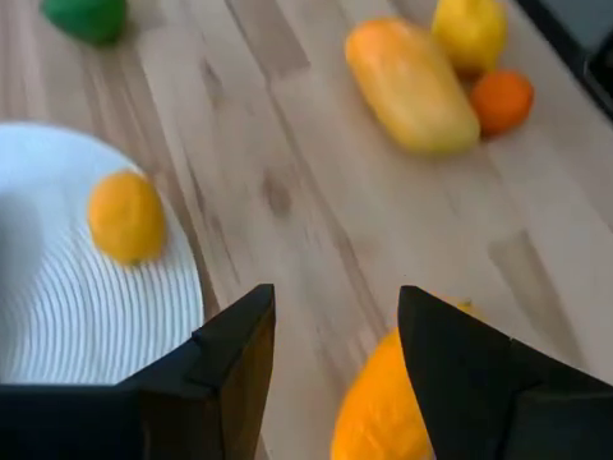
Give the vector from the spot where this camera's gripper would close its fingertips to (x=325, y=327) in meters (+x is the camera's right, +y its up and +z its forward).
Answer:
(0.002, -0.044, 0.159)

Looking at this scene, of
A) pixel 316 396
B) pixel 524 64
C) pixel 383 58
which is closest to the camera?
pixel 316 396

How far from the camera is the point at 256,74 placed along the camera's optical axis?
34.4 centimetres

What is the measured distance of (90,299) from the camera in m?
0.285

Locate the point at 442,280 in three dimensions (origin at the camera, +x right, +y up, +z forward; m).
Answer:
(0.090, -0.033, 0.273)

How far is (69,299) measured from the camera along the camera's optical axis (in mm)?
286

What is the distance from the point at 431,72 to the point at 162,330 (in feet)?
0.809

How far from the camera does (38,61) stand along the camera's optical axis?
14.55 inches

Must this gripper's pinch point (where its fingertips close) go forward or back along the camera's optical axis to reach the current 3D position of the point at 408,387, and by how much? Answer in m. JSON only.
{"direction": "forward", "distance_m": 0.094}

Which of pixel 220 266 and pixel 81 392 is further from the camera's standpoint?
pixel 220 266

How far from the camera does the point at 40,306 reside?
0.286m

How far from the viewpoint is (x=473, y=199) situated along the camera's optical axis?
290 mm

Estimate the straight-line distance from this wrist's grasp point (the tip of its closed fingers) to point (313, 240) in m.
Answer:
0.180

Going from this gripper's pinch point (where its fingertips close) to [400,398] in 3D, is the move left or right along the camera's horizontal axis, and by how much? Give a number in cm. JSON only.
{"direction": "right", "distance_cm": 3.6}

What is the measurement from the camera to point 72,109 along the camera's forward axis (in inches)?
13.69

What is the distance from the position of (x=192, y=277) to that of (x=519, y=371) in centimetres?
24.8

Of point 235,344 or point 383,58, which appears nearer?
point 235,344

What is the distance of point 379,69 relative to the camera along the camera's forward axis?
0.926 ft

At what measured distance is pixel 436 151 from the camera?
11.28 inches

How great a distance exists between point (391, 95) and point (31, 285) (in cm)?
28.5

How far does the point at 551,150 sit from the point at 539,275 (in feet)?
0.313

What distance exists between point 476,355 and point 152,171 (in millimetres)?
297

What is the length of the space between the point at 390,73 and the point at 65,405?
283 millimetres

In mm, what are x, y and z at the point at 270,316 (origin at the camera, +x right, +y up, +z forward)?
(-8, -19, 93)

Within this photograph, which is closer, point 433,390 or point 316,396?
point 433,390

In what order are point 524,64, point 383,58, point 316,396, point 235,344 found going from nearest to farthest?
point 235,344 → point 316,396 → point 383,58 → point 524,64

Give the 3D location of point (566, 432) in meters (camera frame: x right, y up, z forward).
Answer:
(0.031, -0.024, 0.049)
